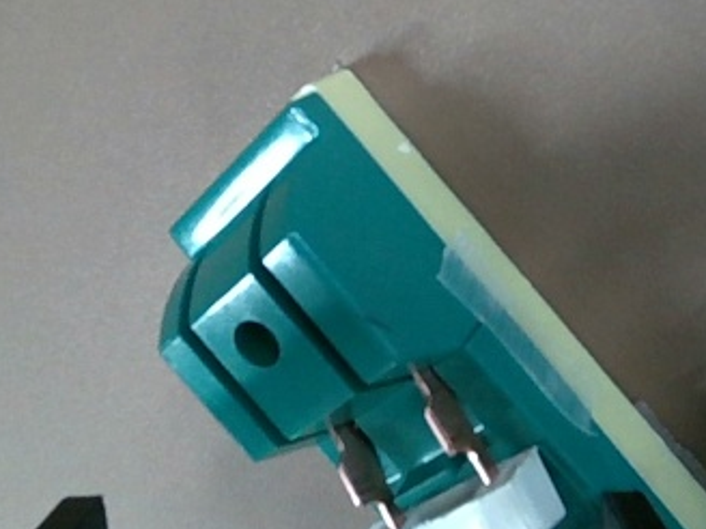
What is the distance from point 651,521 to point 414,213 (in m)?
0.065

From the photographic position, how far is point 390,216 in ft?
0.482

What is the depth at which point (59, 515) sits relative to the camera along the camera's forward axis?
146 millimetres

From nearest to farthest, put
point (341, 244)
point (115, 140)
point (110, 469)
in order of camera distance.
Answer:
point (341, 244), point (115, 140), point (110, 469)

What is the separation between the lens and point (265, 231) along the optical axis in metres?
0.137

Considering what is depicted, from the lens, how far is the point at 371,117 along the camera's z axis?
6.27 inches

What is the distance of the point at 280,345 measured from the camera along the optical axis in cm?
13.9

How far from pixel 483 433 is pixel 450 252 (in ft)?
0.107

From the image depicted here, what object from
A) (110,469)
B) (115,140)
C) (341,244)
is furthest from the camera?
(110,469)

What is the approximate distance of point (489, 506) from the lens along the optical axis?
13.8 cm

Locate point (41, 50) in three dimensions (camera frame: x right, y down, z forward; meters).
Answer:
(-0.073, -0.051, 0.199)

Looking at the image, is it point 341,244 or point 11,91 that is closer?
point 341,244

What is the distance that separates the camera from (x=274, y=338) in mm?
145

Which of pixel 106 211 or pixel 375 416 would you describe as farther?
pixel 106 211

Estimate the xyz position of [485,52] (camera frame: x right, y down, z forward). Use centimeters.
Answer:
(2.5, -3.9, 15.1)

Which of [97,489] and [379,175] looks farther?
[97,489]

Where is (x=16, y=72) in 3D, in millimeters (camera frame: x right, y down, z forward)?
(-82, -47, 205)

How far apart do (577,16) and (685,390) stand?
0.075m

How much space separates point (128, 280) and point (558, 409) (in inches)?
4.65

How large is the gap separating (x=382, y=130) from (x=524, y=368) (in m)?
0.052

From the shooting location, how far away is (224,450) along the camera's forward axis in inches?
8.86

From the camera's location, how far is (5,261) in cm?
23.4

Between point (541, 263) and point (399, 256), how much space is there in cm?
3.6
